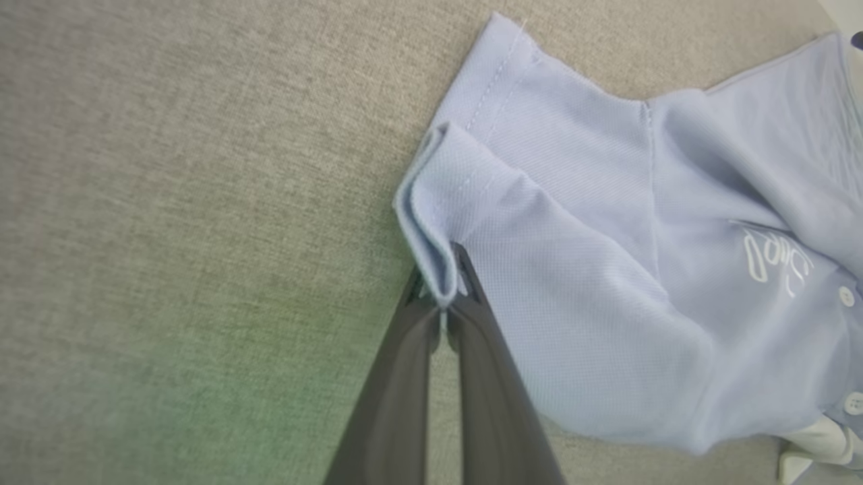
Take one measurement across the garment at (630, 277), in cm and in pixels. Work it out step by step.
Real size ≈ 12.5 cm
Edges: (620, 441), (641, 101)
Size in the image = √((641 - 620)² + (441 - 101)²) = 341 px
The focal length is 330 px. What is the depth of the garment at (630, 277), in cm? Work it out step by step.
Distance = focal length × real size / size in the image = 330 × 12.5 / 341 = 12.1 cm
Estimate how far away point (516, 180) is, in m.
0.104
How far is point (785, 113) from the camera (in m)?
0.170
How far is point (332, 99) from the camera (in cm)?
9.5
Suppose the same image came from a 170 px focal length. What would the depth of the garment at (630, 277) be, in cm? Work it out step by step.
Distance = focal length × real size / size in the image = 170 × 12.5 / 341 = 6.2 cm
